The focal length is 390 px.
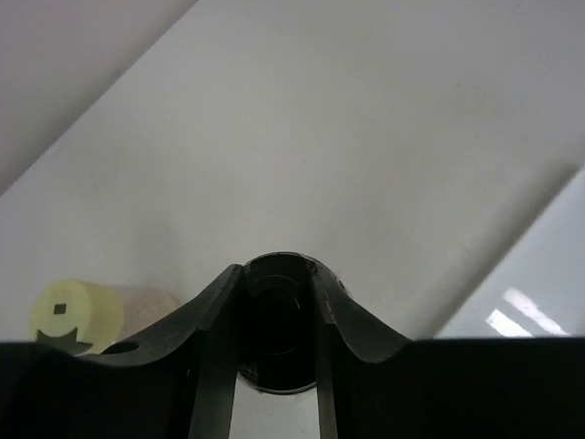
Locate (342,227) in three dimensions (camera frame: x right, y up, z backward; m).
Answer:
(0.041, -0.007, -0.324)

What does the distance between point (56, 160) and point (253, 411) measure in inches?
13.19

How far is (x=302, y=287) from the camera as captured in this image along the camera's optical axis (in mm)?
149

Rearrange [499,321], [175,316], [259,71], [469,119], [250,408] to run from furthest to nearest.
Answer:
[259,71] > [469,119] > [250,408] > [499,321] > [175,316]

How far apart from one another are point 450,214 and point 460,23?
7.29 inches

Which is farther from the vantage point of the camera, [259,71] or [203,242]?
[259,71]

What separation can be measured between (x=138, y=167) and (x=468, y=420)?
40.7 centimetres

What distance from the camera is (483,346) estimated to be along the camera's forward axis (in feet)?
0.109

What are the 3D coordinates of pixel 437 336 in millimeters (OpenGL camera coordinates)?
(103, -83, -279)

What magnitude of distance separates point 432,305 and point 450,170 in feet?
0.361

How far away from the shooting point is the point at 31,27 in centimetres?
36.3

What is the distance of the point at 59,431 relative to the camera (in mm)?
36

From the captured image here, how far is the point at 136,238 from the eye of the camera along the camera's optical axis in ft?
1.208

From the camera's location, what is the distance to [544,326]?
266 mm

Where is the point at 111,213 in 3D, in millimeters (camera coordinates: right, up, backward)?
(-178, 6, -384)

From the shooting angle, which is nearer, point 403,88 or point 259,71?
point 403,88

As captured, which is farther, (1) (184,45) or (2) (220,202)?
(1) (184,45)

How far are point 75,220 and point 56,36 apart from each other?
0.599 feet

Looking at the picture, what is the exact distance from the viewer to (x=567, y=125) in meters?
0.306

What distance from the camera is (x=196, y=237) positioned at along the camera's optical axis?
1.160 feet

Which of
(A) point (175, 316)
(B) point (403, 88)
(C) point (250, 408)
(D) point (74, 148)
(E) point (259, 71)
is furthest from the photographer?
(D) point (74, 148)

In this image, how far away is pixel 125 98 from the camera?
427 millimetres

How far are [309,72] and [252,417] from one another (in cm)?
30.8
